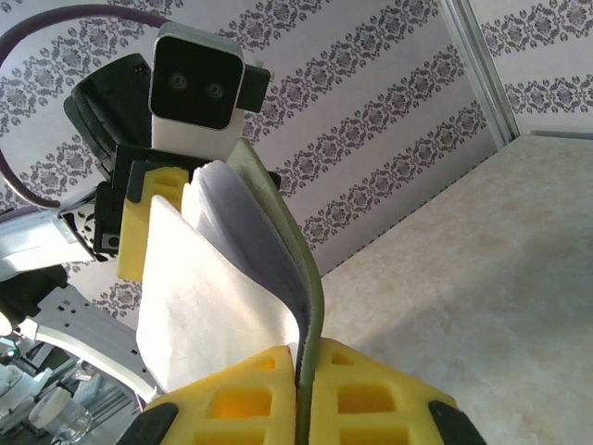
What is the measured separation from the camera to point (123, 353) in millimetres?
449

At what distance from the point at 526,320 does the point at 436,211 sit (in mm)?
329

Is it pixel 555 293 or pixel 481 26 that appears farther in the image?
pixel 481 26

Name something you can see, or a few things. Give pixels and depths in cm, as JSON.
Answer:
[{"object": "greyish pocket", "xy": [236, 222], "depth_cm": 10.6}]

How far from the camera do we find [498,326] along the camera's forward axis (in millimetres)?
446

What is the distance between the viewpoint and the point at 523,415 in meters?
0.354

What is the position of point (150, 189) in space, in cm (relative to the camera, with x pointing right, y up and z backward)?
(-6.6, 1.7, -16.5)

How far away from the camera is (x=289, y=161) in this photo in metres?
0.763

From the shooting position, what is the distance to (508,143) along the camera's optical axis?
2.709ft

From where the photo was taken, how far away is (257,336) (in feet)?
0.343

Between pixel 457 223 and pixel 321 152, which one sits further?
pixel 321 152

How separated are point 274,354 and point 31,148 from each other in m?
0.766

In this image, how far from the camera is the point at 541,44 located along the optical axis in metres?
0.631

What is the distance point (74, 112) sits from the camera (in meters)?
0.260

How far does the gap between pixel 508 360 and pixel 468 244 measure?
0.231 m

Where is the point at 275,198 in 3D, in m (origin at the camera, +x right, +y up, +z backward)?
(-0.006, 0.008, -0.101)

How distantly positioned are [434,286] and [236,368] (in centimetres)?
54.3

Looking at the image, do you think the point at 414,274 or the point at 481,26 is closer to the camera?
the point at 414,274
